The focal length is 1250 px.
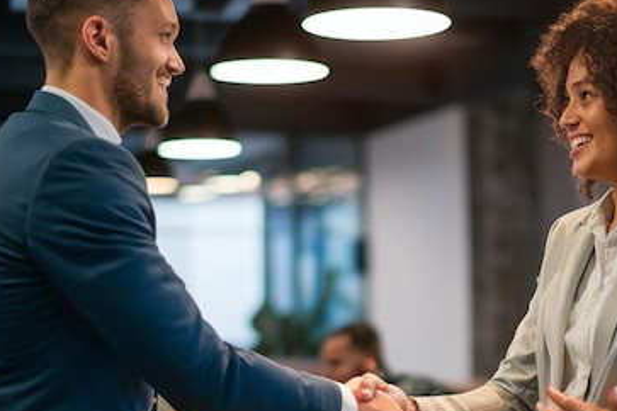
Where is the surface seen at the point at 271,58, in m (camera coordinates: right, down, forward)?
(-0.11, -0.44, 3.77)

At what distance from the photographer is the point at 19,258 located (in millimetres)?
1717

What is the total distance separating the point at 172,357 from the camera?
172cm

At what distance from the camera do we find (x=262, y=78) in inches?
160

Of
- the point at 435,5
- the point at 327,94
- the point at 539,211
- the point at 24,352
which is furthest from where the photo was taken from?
the point at 327,94

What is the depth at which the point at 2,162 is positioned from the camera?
1.79 metres

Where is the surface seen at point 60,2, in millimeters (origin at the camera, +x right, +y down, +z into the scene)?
(-375, -307, 1936)

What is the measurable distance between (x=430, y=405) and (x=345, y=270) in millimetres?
8970

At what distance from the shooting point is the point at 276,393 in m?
1.84

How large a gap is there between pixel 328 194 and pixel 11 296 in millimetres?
9569

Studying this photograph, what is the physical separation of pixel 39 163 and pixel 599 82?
844mm

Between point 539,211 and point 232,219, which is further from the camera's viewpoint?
point 232,219

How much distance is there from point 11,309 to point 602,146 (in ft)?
2.98

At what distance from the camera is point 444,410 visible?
2151 mm

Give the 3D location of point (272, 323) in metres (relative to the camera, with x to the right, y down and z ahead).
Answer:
(-0.30, 0.98, 10.43)

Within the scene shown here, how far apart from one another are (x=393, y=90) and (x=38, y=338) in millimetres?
7894

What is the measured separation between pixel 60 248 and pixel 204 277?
31.0 feet

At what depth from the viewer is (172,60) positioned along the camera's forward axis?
2.02 metres

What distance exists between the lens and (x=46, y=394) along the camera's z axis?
5.46 ft

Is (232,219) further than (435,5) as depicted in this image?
Yes

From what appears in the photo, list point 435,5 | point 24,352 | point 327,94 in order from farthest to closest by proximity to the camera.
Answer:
point 327,94 → point 435,5 → point 24,352

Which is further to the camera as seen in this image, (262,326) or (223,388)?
(262,326)

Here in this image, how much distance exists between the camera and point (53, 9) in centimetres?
194
